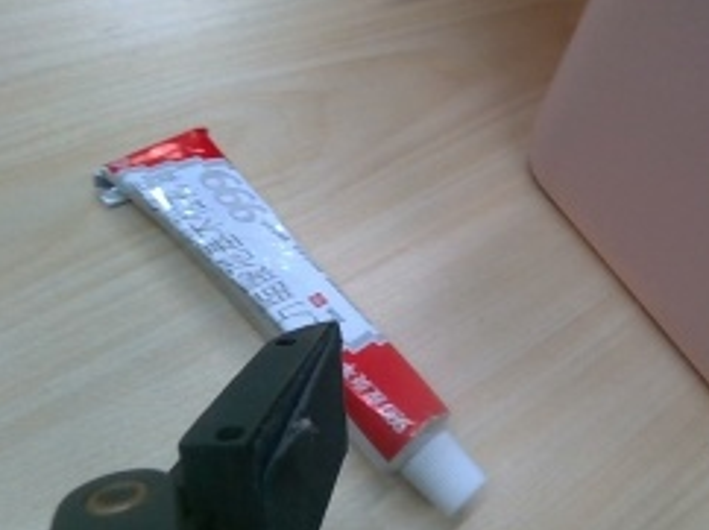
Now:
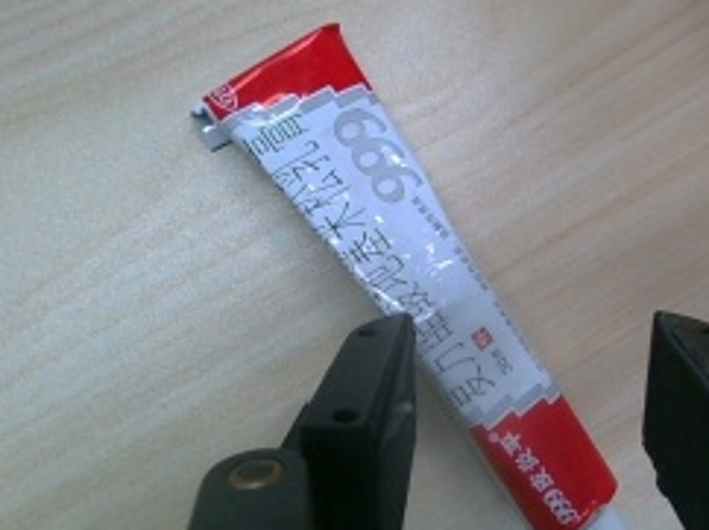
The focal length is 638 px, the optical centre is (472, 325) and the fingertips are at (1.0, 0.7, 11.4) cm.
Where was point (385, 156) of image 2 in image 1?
[240, 198]
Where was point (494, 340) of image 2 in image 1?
[328, 302]
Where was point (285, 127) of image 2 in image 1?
[163, 175]
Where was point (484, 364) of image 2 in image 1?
[320, 316]
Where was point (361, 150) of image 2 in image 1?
[222, 193]
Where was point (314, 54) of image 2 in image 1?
[187, 141]
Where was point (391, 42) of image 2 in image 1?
[246, 144]
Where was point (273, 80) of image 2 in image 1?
[157, 154]
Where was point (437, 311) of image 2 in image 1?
[281, 283]
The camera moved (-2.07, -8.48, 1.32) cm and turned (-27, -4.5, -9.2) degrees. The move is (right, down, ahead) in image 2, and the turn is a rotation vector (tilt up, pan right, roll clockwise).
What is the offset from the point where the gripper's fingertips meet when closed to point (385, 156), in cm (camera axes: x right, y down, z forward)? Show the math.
Same point in image 1: (240, 198)
Lens distortion: small
Without the rotation = (240, 198) rotated by (27, 4.5, 9.2) degrees = (300, -212)
Disparity in y = -212 - 156 = -368 px
Pixels from centre = -212 - 325 = -537 px
Depth = (focal length * move down - pixels from centre * move ahead) / disparity = (638 * (-8.48) - (-537) * 1.32) / (-368) = (-5410.24 - (-708.84)) / (-368) = -4701.4 / (-368) = 12.8 cm
Right of the camera = (x - centre x) * depth / focal length = (385 - 472) * 12.8 / 638 = -1.7 cm
Down from the camera = (y - centre y) * depth / focal length = (156 - 325) * 12.8 / 638 = -3.4 cm
Offset = (right, down, depth) - fingertips = (-1.7, -3.4, 12.8) - (1.0, 0.7, 11.4) = (-2.7, -4.1, 1.4) cm
Between the fingers? no
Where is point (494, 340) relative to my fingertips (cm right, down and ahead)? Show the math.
Same point in image 1: (328, 302)
Lens distortion: small
Without the rotation = (328, 302) rotated by (27, 4.5, 9.2) degrees = (396, -49)
Disparity in y = -49 - 340 = -389 px
Pixels from centre = -49 - 325 = -374 px
Depth = (focal length * move down - pixels from centre * move ahead) / disparity = (638 * (-8.48) - (-374) * 1.32) / (-389) = (-5410.24 - (-493.68)) / (-389) = -4916.56 / (-389) = 12.6 cm
Right of the camera = (x - centre x) * depth / focal length = (494 - 472) * 12.6 / 638 = 0.4 cm
Down from the camera = (y - centre y) * depth / focal length = (340 - 325) * 12.6 / 638 = 0.3 cm
Offset = (right, down, depth) - fingertips = (0.4, 0.3, 12.6) - (1.0, 0.7, 11.4) = (-0.6, -0.4, 1.2) cm
Between the fingers? maybe
